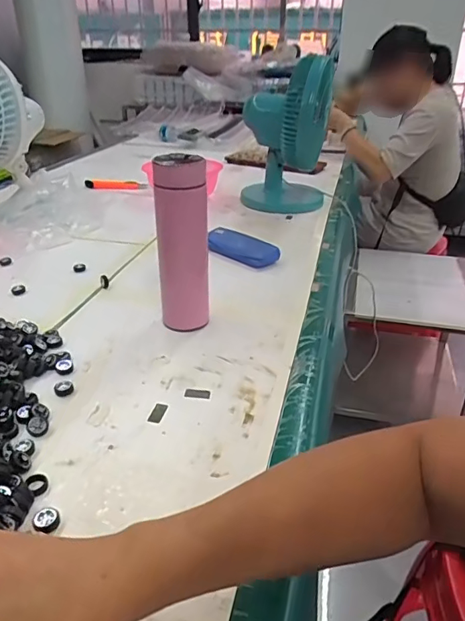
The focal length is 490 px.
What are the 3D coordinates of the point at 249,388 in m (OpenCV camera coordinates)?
(0.019, 0.087, 0.545)

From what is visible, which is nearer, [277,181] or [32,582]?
[32,582]

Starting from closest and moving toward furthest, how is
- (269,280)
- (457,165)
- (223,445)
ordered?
(223,445) → (269,280) → (457,165)

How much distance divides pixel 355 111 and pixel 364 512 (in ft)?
6.880

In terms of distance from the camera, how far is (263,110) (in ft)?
3.553

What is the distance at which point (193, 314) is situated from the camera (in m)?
0.650

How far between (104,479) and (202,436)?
10.0cm

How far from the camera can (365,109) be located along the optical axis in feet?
6.955

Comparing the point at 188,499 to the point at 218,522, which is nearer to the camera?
the point at 218,522

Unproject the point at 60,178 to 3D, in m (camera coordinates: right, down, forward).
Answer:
(-0.385, -0.295, 1.090)

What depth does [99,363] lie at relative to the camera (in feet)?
1.913

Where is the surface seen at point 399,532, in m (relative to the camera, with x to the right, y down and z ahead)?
(0.106, 0.141, 0.309)

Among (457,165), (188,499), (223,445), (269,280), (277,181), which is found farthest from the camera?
(457,165)

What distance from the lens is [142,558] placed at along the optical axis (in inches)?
10.35

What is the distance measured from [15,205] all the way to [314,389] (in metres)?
0.773

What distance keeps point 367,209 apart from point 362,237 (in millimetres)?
195

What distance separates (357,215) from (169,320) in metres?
1.201

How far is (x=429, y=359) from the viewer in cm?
174.0

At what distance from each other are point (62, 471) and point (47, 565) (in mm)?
200

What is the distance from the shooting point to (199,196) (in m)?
0.567

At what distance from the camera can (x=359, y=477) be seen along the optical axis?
1.032 feet

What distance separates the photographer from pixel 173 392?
0.535 m

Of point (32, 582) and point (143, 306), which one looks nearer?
point (32, 582)
